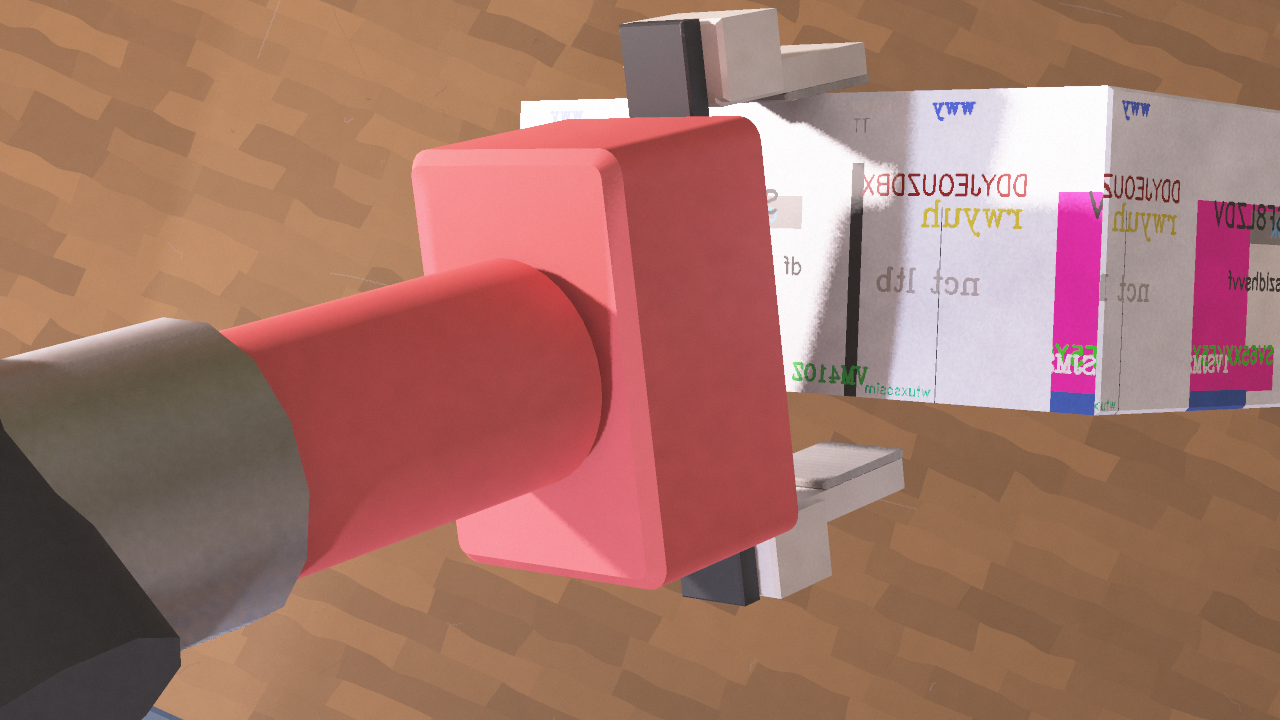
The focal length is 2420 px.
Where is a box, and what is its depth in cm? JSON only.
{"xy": [1020, 245], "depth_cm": 48.7}
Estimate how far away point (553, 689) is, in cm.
144.8
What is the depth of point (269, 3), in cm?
156.4
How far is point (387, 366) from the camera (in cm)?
42.1
